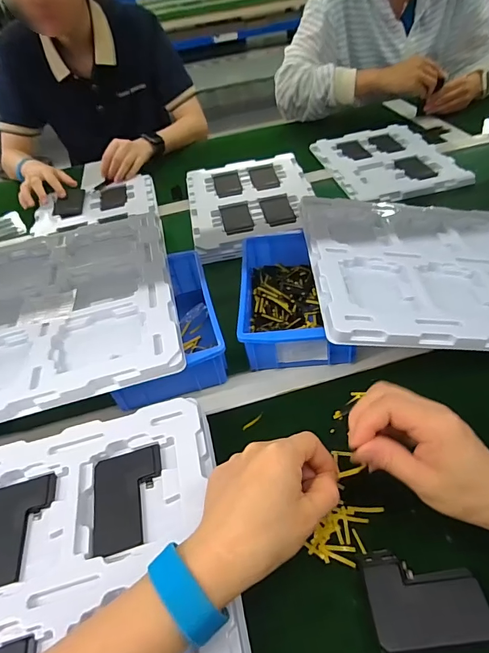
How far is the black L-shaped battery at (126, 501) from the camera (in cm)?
33.3
